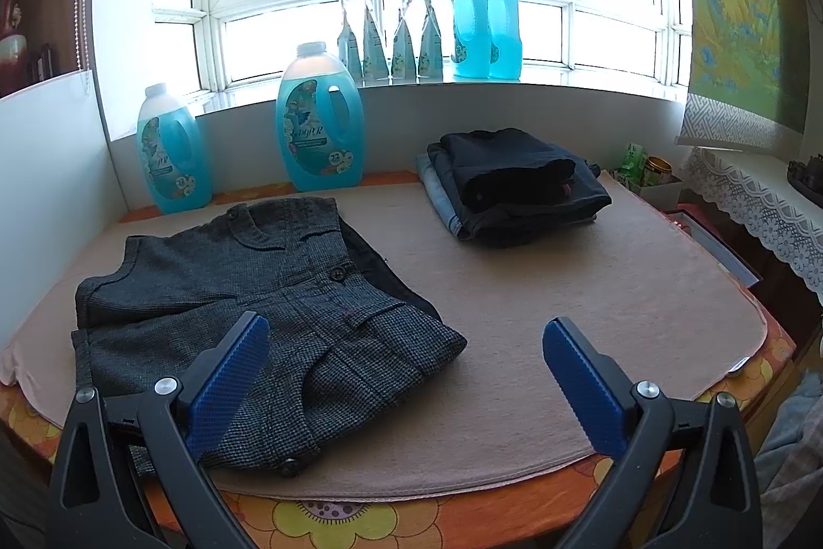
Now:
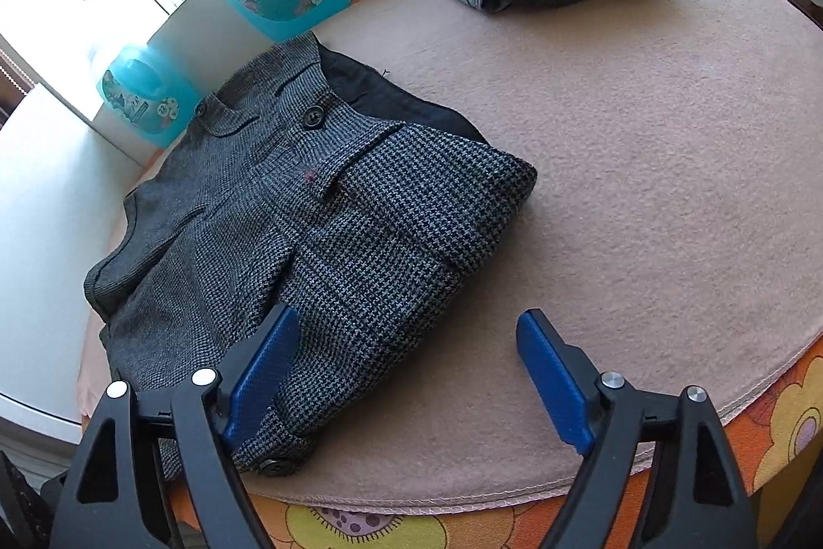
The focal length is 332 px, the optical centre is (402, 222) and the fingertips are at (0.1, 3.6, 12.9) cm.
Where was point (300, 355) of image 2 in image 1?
[328, 401]
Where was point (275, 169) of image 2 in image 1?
[308, 296]
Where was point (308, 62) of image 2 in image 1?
[331, 226]
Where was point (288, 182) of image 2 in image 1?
[327, 310]
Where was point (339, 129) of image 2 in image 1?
[357, 290]
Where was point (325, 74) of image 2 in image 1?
[345, 244]
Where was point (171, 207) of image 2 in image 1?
[195, 278]
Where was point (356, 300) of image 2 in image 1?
[371, 379]
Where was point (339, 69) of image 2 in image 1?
[353, 243]
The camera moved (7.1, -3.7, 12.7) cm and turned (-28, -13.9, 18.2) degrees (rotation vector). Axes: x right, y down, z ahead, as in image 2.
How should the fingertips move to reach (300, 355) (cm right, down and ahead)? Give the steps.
In image 1: (328, 401)
Lens distortion: noticeable, but triangulation still works here
Corrected for the turn = (328, 401) rotated by (28, 13.9, -18.2) degrees = (442, 225)
Shift in x = 442 - 300 = 142 px
Pixels from centre = 442 - 402 = 40 px
Depth = (focal length · move right - pixels from centre · move ahead) / shift = (332 · 7.1 - 40 · 12.7) / 142 = (2357.2 - 508) / 142 = 1849.2 / 142 = 13.0 cm
Right of the camera ≈ -4.4 cm
Down from the camera ≈ 5.7 cm
From the fingertips = (right, down, depth) - fingertips = (-4.4, 5.7, 13.0) - (0.1, 3.6, 12.9) = (-4.5, 2.1, 0.1) cm
Between the fingers? no
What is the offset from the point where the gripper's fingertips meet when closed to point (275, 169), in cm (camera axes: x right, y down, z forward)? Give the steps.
In image 1: (308, 296)
Lens distortion: small
Corrected for the turn = (308, 296) rotated by (28, 13.9, -18.2) degrees = (392, 145)
Shift in x = 392 - 275 = 117 px
Pixels from centre = 392 - 402 = -10 px
Depth = (focal length · move right - pixels from centre · move ahead) / shift = (332 · 7.1 - (-10) · 12.7) / 117 = (2357.2 - (-127)) / 117 = 2484.2 / 117 = 21.2 cm
Right of the camera ≈ -8.7 cm
Down from the camera ≈ -3.7 cm
From the fingertips = (right, down, depth) - fingertips = (-8.7, -3.7, 21.2) - (0.1, 3.6, 12.9) = (-8.8, -7.3, 8.3) cm
Between the fingers? no
